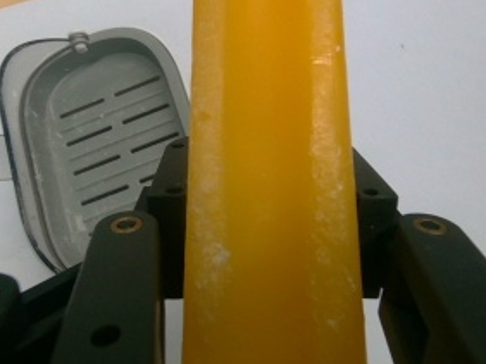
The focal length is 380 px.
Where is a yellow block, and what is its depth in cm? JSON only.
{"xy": [274, 323], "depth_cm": 6.8}
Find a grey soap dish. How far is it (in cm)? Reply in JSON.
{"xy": [93, 102], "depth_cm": 19.3}
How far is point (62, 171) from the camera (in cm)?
18.6
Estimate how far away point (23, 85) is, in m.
0.184
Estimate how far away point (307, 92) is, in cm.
7.8
